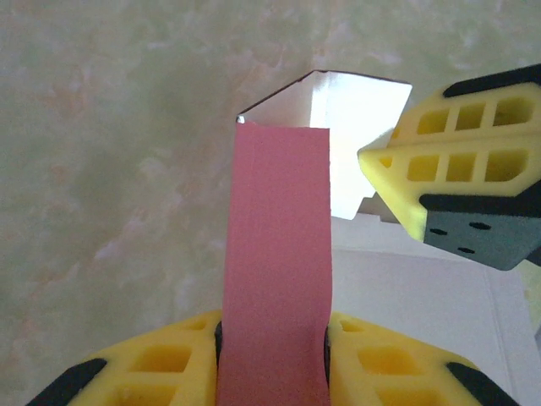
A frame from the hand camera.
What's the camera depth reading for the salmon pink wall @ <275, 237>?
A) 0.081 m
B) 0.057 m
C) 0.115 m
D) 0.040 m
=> A) 0.081 m
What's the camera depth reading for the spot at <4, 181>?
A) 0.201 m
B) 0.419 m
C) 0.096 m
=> A) 0.201 m
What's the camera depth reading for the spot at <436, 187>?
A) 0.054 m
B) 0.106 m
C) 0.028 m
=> B) 0.106 m
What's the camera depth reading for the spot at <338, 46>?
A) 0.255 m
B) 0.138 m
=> A) 0.255 m
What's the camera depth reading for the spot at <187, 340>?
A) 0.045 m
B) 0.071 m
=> B) 0.071 m
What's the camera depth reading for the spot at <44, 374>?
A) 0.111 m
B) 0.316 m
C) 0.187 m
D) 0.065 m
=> C) 0.187 m
